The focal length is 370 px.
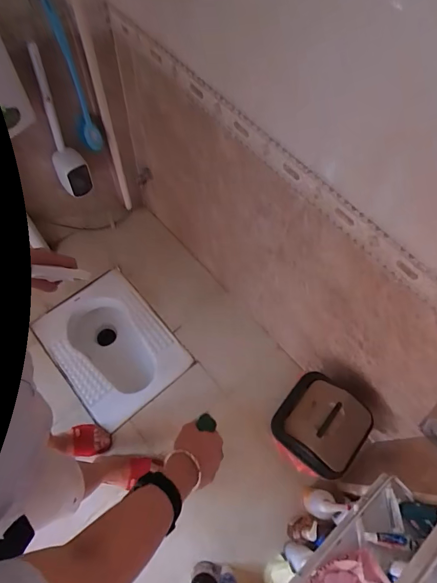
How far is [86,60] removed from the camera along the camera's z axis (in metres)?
1.006

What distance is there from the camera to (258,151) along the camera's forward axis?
786mm

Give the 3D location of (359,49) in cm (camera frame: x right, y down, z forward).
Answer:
(21.0, -36.0, 55.0)

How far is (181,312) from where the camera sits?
146.4cm

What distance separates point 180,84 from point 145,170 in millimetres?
483

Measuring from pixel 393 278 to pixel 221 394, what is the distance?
0.744m

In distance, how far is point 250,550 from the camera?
1.084 meters

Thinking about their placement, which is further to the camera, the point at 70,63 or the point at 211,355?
the point at 211,355

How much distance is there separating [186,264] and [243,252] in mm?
413

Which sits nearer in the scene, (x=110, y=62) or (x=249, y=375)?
(x=110, y=62)

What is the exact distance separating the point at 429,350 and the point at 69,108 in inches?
45.19

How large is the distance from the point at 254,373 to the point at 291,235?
1.973 feet

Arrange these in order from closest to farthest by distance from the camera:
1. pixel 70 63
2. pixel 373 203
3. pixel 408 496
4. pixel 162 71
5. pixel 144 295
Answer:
1. pixel 373 203
2. pixel 408 496
3. pixel 162 71
4. pixel 70 63
5. pixel 144 295

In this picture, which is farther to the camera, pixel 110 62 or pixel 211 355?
pixel 211 355

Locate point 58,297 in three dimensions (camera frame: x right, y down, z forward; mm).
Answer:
(-625, 23, 1435)

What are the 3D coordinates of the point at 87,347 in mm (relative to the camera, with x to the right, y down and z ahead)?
(-538, 229, 1511)

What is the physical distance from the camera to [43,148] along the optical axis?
1134 mm

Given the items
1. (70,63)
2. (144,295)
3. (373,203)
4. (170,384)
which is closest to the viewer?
(373,203)

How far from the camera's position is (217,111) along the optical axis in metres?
0.813

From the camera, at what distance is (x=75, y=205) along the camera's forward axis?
1.381m

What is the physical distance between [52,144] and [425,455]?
59.13 inches

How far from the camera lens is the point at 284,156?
0.733 metres

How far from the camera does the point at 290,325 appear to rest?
1.163 meters
